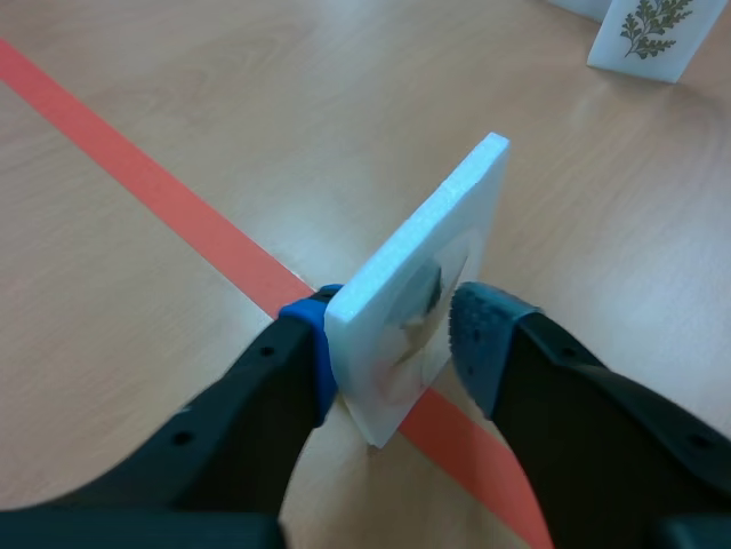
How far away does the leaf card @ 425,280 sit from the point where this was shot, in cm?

From where the picture was taken, the leaf card @ 425,280 is about 10.1 cm away.

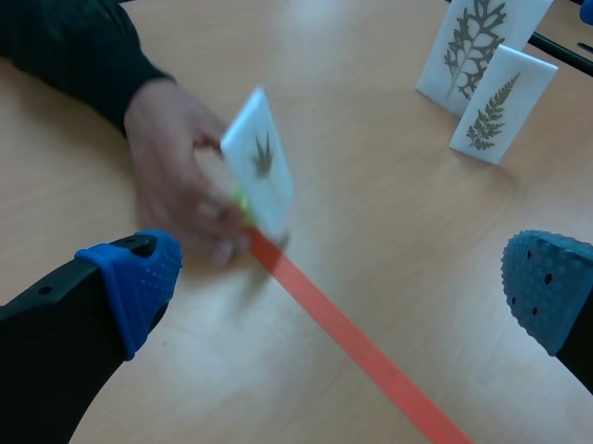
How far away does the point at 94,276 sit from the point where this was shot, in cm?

From where the picture was taken, the point at 94,276 is about 8.4 cm away.

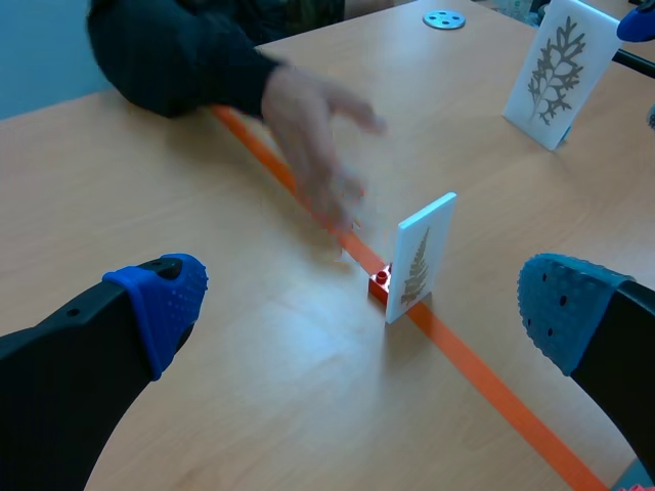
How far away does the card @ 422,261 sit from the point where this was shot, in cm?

From where the picture was taken, the card @ 422,261 is about 30.8 cm away.

